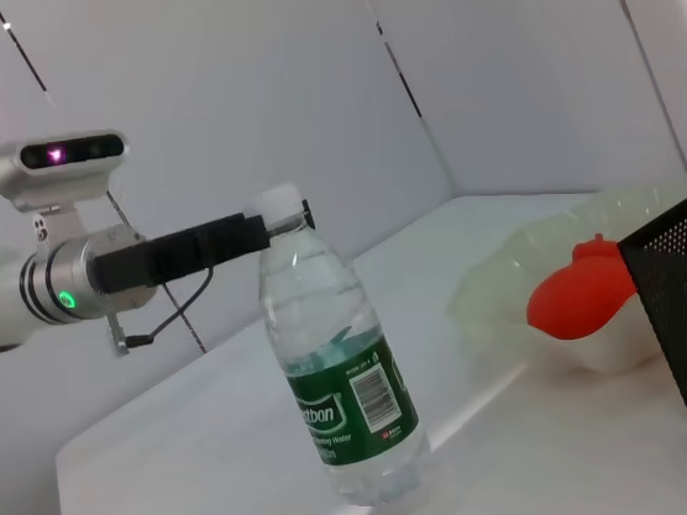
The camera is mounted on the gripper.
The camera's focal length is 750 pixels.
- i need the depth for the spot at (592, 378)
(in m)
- 0.472 m
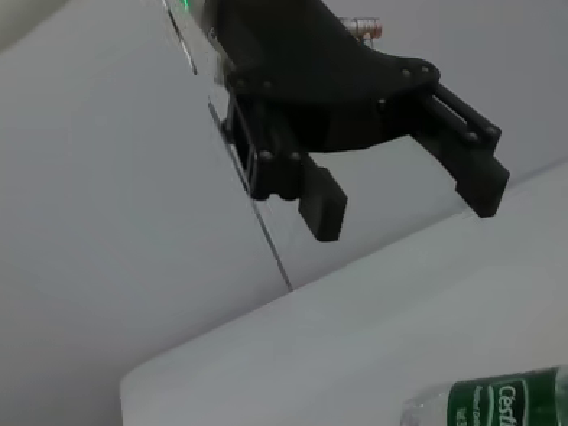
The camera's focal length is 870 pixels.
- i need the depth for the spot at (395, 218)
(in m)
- 0.957 m
